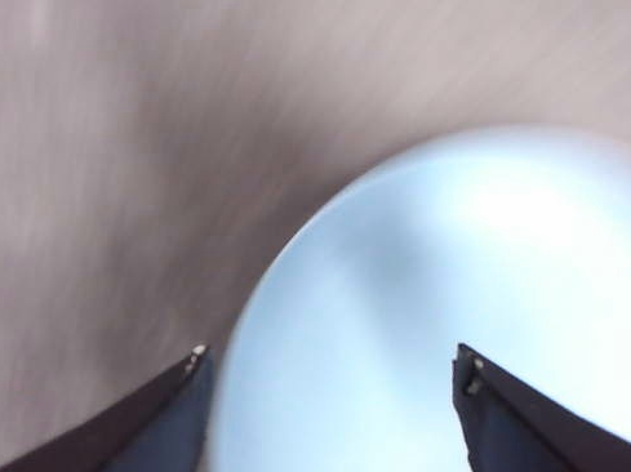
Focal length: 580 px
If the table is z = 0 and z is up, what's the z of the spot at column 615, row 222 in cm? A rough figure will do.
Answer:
2 centimetres
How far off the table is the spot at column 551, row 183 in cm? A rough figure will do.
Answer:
2 centimetres
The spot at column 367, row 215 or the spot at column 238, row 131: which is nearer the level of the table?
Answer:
the spot at column 238, row 131
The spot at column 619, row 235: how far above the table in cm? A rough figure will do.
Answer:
2 centimetres
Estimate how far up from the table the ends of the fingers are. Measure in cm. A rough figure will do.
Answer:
12 centimetres
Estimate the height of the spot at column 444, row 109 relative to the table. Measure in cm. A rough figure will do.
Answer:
0 centimetres
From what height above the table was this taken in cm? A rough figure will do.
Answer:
24 centimetres
